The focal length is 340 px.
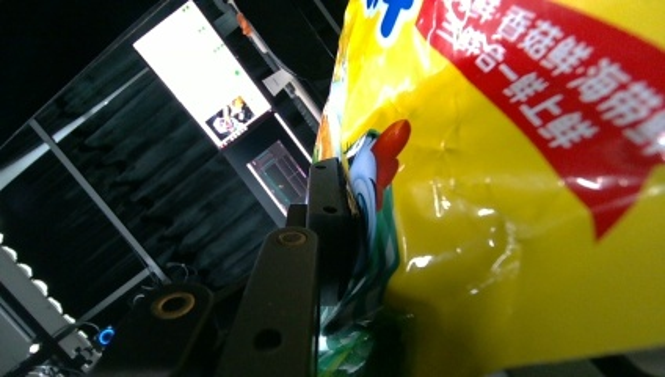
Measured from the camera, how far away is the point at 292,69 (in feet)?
3.629

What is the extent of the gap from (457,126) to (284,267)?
0.045 m

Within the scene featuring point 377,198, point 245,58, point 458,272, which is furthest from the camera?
point 245,58

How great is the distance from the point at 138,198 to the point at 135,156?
273 mm

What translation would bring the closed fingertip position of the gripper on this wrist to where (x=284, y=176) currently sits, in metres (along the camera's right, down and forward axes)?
(-0.263, -0.066, 1.704)

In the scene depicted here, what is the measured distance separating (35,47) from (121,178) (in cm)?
105.5

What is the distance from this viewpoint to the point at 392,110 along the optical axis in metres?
0.083

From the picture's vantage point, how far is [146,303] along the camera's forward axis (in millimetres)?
64

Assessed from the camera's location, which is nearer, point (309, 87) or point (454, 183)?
point (454, 183)

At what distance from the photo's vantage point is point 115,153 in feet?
7.146

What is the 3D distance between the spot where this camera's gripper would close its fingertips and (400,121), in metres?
0.037

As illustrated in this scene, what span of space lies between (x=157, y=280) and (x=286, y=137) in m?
1.274

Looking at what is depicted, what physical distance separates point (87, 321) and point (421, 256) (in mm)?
2649

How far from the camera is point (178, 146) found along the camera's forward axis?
2.190 m

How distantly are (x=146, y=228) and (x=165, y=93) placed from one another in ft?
2.873

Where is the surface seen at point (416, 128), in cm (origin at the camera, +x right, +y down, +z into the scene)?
(1.9, -1.3, 7.5)

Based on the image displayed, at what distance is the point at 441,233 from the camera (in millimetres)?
65

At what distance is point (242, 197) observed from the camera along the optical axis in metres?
2.243

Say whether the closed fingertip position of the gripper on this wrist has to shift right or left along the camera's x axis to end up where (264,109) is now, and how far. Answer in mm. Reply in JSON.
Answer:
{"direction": "left", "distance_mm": 363}

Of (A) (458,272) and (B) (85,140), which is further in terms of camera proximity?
(B) (85,140)

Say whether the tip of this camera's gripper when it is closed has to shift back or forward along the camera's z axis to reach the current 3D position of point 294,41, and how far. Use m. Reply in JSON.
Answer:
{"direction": "forward", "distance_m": 1.023}

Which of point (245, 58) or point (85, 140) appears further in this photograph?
point (85, 140)

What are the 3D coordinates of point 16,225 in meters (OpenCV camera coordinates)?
(-1.998, 0.232, 2.139)

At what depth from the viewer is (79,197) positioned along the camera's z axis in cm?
214.7

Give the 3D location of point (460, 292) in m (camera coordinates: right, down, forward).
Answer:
(0.023, 0.019, 0.062)

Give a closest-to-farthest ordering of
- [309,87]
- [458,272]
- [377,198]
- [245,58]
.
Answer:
[458,272] → [377,198] → [309,87] → [245,58]

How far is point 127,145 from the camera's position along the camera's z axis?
85.60 inches
